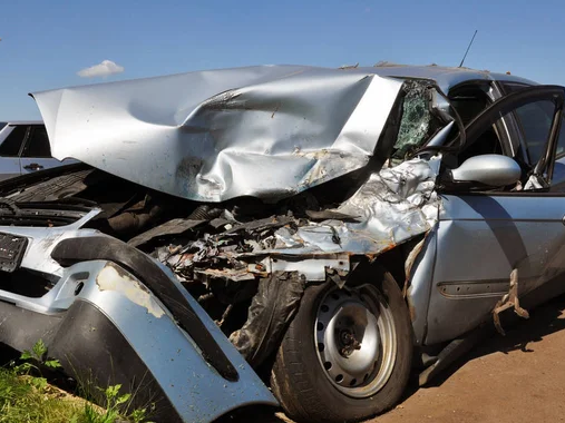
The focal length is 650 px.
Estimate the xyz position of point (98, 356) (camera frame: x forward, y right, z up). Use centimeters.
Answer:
(258, -73, -58)

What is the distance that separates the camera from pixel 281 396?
3125 millimetres

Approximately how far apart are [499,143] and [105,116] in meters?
2.62

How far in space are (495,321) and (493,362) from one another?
1.29ft

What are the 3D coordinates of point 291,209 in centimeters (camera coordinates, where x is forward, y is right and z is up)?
(366, 5, 1)

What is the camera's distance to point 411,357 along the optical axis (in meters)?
3.57

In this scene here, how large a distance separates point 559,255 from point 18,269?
3481 mm

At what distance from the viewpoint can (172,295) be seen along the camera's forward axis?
2755 millimetres

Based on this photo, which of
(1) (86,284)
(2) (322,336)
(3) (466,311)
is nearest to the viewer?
(1) (86,284)

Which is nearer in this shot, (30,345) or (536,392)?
(30,345)

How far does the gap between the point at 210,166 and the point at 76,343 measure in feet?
4.50

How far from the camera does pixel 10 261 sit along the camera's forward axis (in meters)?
3.08

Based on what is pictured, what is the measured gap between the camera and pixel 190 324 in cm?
271

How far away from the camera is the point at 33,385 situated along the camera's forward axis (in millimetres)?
2931

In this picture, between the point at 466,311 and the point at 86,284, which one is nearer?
the point at 86,284

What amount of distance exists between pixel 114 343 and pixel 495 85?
133 inches

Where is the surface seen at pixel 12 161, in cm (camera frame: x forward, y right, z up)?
(894, -375, 69)

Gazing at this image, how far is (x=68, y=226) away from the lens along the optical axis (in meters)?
3.34

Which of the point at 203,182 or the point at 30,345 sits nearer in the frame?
the point at 30,345

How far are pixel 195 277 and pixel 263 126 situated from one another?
1.03m

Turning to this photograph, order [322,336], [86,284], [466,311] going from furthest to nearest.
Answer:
[466,311]
[322,336]
[86,284]

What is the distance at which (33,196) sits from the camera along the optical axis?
416 centimetres

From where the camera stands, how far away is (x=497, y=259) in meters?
3.91
